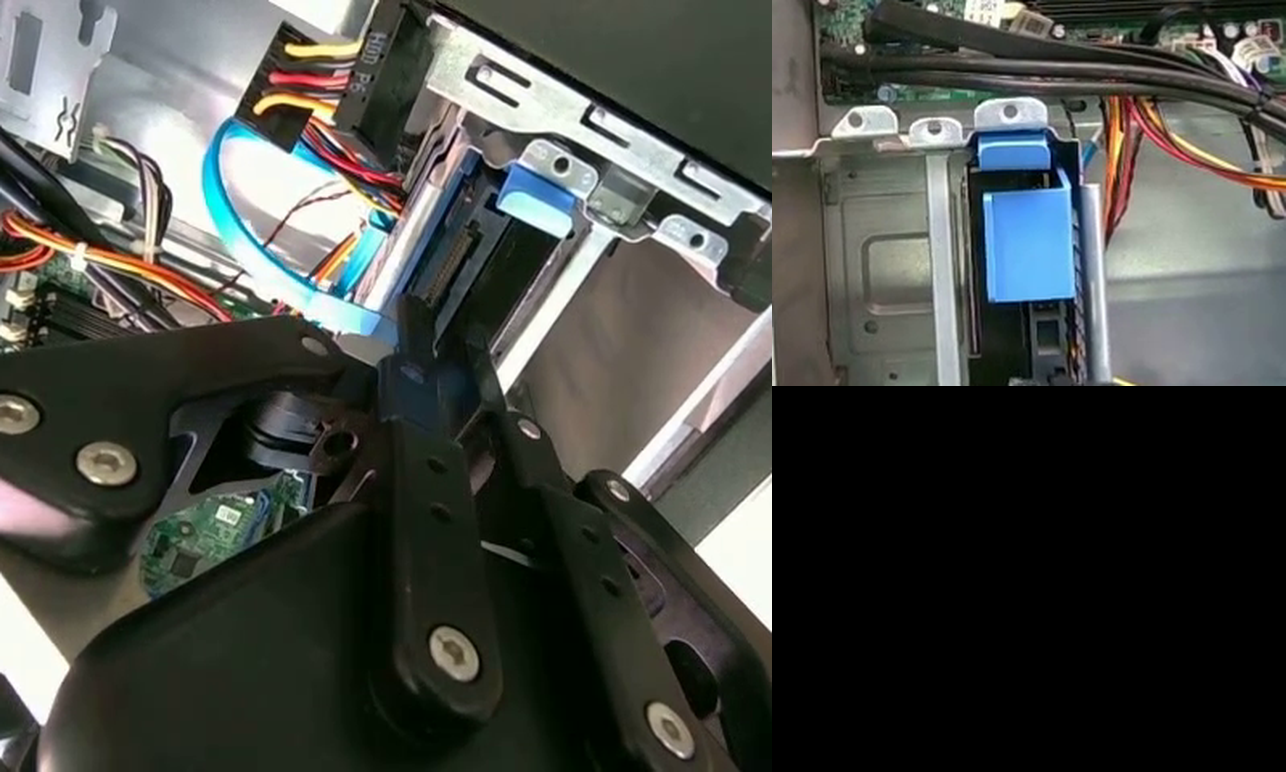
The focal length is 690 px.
Input: Depth of the disk at (1029, 288) from the viewer?
Output: Roughly 0.163 m.
Input: Depth of pixel (1039, 291) from the viewer?
Output: Roughly 0.163 m.
Input: Depth of pixel (1255, 346) from the viewer?
Output: Roughly 0.332 m.
Input: Depth of pixel (997, 1) from the viewer?
Output: Roughly 0.228 m.
Input: Depth of pixel (1179, 298) from the viewer?
Output: Roughly 0.328 m.
Input: Depth of pixel (901, 96) from the viewer?
Output: Roughly 0.297 m.
Input: Tell me the distance from the viewpoint to pixel (803, 54).
Output: Roughly 0.277 m.
